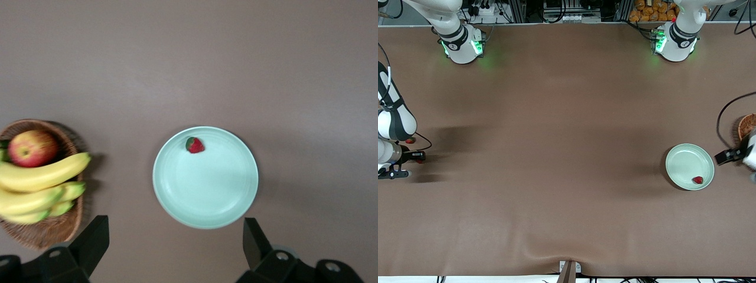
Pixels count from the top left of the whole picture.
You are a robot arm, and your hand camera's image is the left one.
### What depth does the camera see the apple seen at (x=31, y=148) at in cm?
41.5 centimetres

### For alignment with the apple seen at (x=31, y=148), how much vertical motion in the tool frame does the gripper need in cm?
3.2 centimetres up

### Right or left: which way to slide the gripper toward the apple seen at (x=31, y=148)?
left

